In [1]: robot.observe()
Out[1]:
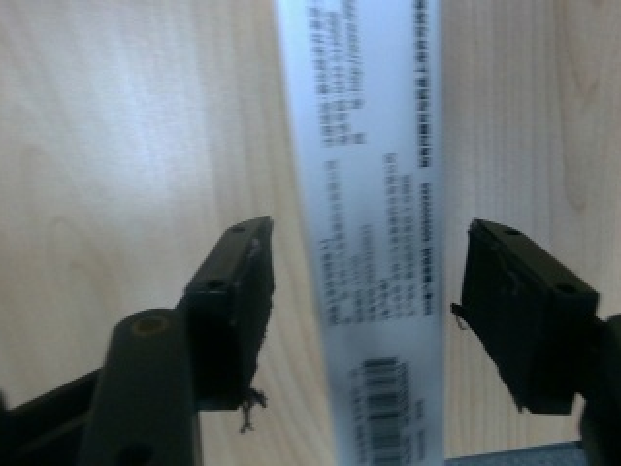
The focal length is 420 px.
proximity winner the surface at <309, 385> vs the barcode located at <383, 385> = barcode located at <383, 385>
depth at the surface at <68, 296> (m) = 0.19
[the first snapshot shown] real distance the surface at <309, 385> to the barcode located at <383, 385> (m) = 0.13
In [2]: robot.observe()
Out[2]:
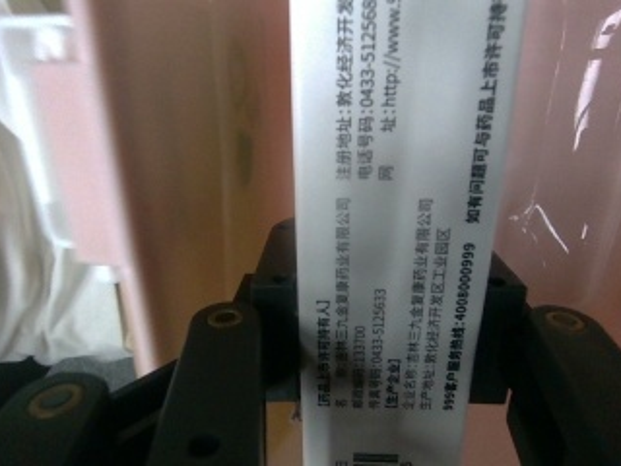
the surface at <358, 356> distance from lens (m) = 0.08
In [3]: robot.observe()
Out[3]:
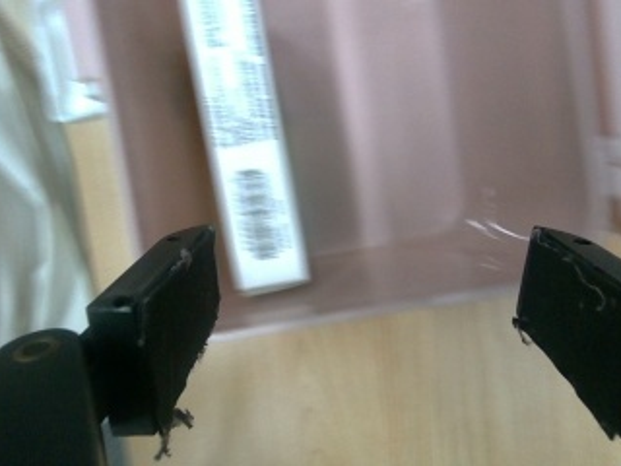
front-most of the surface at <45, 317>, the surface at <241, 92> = surface at <241, 92>
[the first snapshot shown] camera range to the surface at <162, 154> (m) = 0.17
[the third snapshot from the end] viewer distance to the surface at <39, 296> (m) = 0.19
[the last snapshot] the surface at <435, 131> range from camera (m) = 0.26
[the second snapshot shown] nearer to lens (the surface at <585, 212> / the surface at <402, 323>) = surface at <402, 323>
